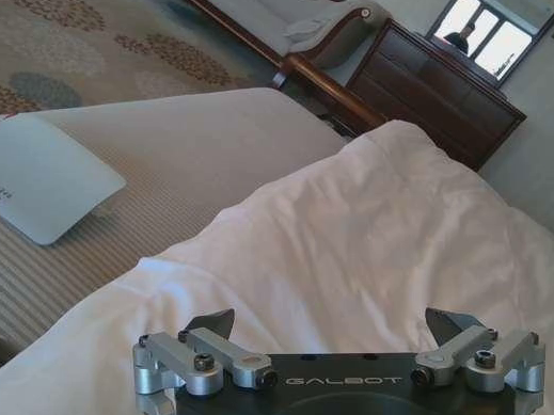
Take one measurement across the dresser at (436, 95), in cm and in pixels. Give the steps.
Physical span: about 108.5 cm
Endpoints: (367, 53), (504, 138)
Apparent span = sqrt((504 - 367)^2 + (138 - 53)^2) = 161 px
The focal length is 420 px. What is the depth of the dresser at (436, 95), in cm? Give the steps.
Distance = focal length * physical span / apparent span = 420 * 108.5 / 161 = 283.0 cm
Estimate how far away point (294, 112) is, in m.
1.535
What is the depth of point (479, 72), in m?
3.057
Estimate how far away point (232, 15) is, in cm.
287.9
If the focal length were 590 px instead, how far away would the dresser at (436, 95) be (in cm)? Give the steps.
Distance = focal length * physical span / apparent span = 590 * 108.5 / 161 = 397.6 cm
